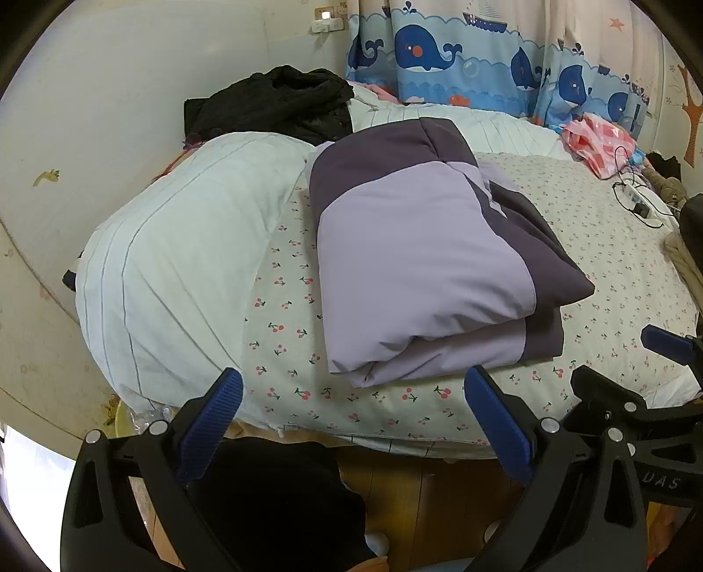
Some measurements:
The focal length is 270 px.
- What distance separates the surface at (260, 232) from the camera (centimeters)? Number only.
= 39.5
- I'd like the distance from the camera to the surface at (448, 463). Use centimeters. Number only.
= 56.2
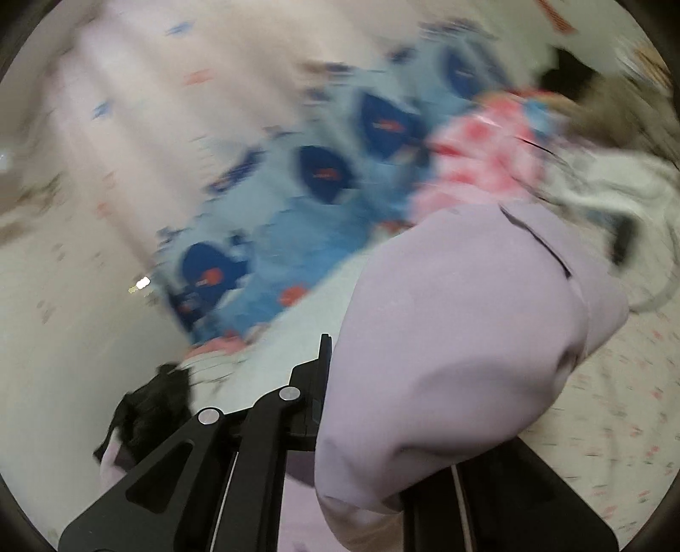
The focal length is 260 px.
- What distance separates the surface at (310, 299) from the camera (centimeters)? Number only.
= 75.1
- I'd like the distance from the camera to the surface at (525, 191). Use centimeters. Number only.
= 37.6
